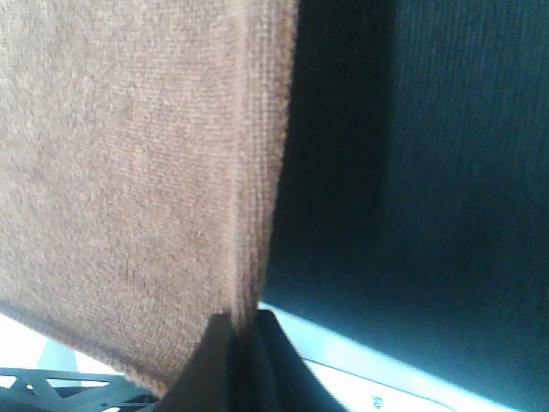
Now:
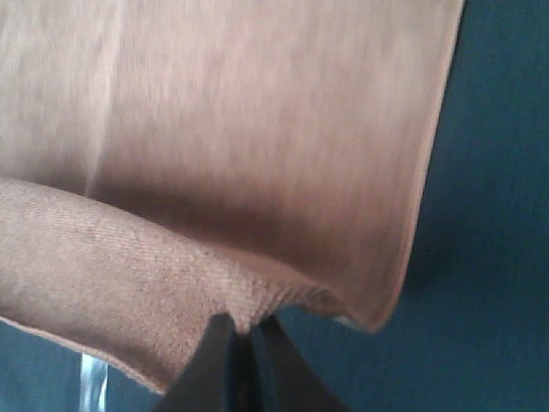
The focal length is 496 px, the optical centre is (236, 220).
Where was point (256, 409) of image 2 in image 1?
on the gripper
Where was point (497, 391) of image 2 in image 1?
out of view
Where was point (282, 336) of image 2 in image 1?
on the gripper
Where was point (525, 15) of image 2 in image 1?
out of view
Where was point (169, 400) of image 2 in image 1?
on the gripper
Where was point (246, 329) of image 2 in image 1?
on the gripper
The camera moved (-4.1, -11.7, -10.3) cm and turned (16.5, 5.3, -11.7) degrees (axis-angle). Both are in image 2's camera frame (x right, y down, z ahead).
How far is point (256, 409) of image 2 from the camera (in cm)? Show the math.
Match in image 1: it moves with the camera, so can't triangulate
Depth by eye ≈ 9.6 cm
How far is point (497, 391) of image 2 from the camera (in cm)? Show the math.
Match in image 1: out of view, so can't triangulate
Depth by eye ≈ 20.9 cm
